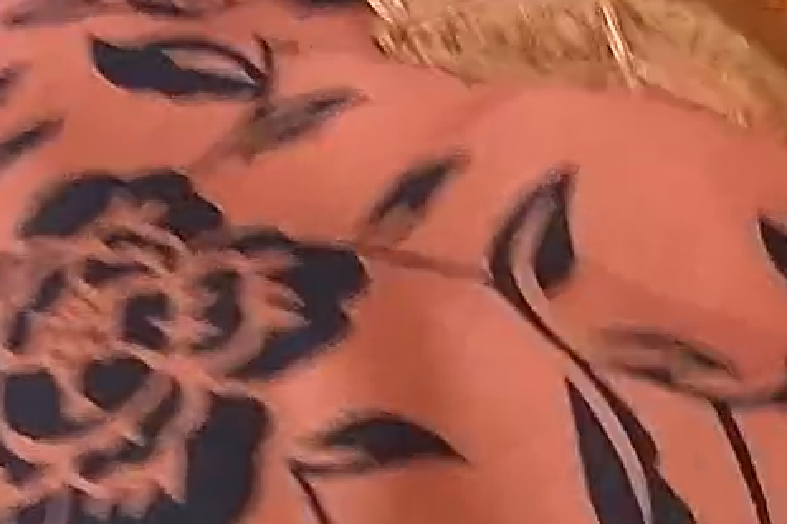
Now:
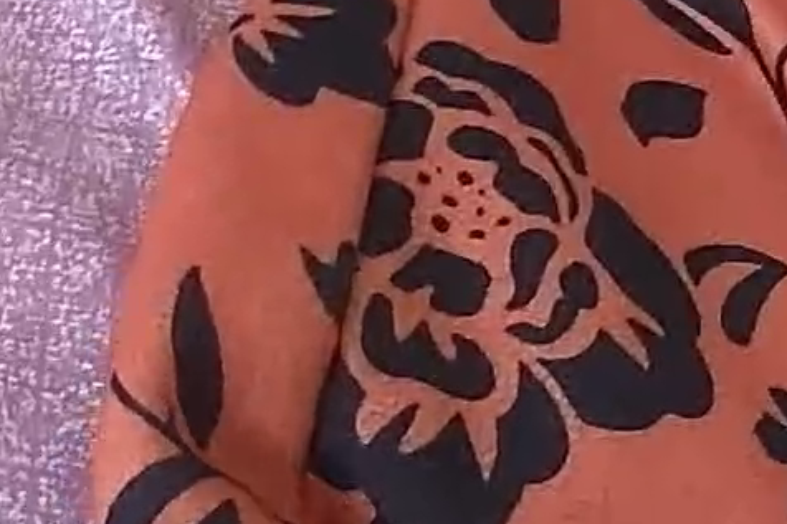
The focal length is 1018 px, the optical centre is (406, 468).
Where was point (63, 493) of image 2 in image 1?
out of view
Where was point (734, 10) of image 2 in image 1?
out of view
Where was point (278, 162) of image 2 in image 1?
out of view
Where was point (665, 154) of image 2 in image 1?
out of view
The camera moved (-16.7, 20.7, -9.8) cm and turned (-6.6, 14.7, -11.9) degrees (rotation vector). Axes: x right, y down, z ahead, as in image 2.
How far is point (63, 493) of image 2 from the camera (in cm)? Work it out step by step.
Match in image 1: out of view, so can't triangulate
Depth ≈ 12.0 cm
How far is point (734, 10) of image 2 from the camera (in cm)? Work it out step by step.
Match in image 1: out of view, so can't triangulate
Depth ≈ 16.3 cm
